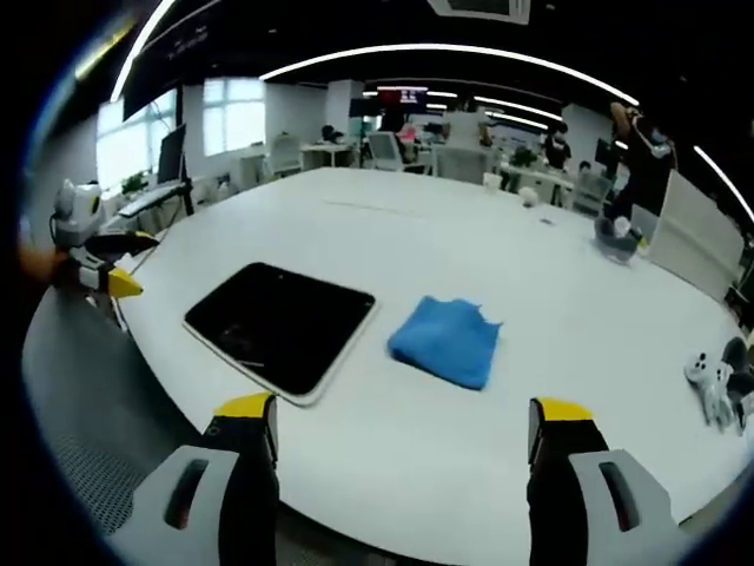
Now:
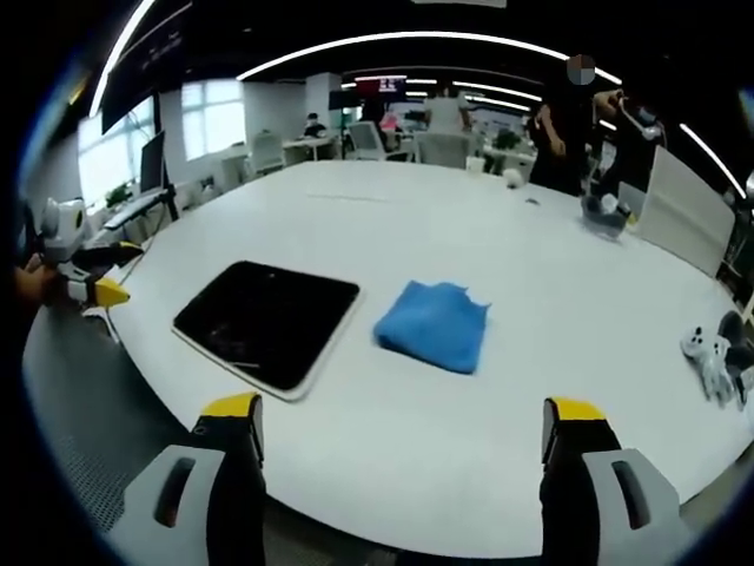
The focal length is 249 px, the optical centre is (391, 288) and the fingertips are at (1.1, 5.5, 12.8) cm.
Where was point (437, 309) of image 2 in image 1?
[450, 326]
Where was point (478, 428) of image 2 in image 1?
[483, 443]
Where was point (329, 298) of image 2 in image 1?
[345, 307]
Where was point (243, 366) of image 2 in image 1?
[250, 365]
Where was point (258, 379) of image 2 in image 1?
[270, 381]
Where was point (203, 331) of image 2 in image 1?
[215, 329]
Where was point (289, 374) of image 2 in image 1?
[302, 379]
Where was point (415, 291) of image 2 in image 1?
[429, 306]
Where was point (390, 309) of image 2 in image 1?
[405, 323]
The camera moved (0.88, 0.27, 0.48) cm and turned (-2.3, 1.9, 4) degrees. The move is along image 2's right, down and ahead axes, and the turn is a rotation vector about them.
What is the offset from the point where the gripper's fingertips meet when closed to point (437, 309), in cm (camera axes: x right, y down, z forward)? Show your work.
In image 1: (450, 326)
Lens distortion: small
Without the rotation = (450, 326) rotated by (2.3, -1.9, -4) degrees = (443, 312)
Disparity in x = 443 - 437 = 6 px, too small to triangulate
Depth by eye ≈ 24.2 cm
Right of the camera = (x - centre x) × depth / focal length = (437 - 391) × 24.2 / 249 = 4.5 cm
Down from the camera = (y - centre y) × depth / focal length = (309 - 288) × 24.2 / 249 = 2.0 cm
Offset = (right, down, depth) - fingertips = (4.5, 2.0, 24.2) - (1.1, 5.5, 12.8) = (3.4, -3.5, 11.4) cm
Is that point where the fingertips would close? no
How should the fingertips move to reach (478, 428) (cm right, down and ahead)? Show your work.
In image 1: (483, 443)
Lens distortion: too large to triangulate
Depth by eye ≈ 16.5 cm
Right of the camera ≈ 6.9 cm
Down from the camera ≈ 11.1 cm
Offset = (right, down, depth) - fingertips = (6.9, 11.1, 16.5) - (1.1, 5.5, 12.8) = (5.8, 5.6, 3.7) cm
Is that point where the fingertips would close? no
